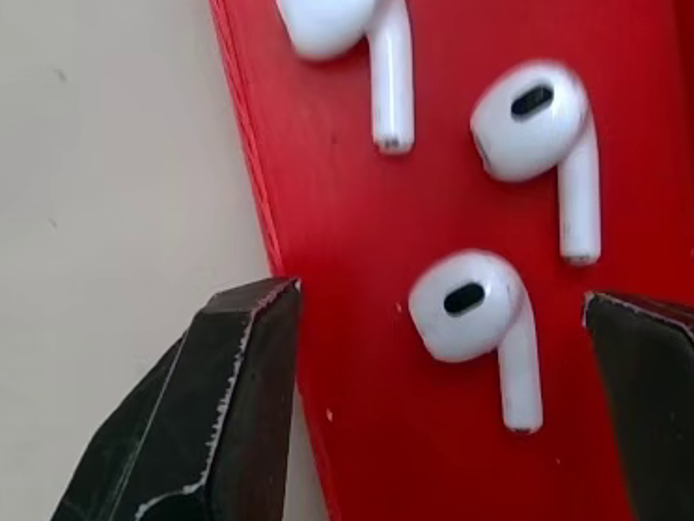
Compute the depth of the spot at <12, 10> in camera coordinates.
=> 11 cm
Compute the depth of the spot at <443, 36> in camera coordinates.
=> 11 cm
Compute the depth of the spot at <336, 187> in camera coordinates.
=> 11 cm
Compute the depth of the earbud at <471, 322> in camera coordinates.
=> 10 cm
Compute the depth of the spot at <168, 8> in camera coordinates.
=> 11 cm
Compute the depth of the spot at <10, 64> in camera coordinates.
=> 12 cm
